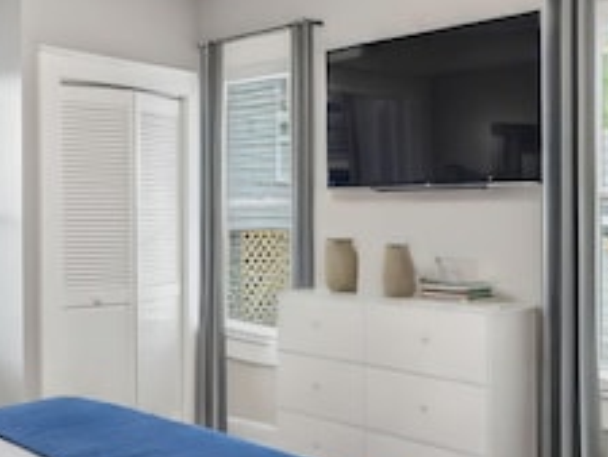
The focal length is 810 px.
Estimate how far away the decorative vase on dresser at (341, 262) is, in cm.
392.8
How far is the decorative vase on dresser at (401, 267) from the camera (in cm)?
369.1
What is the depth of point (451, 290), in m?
3.508
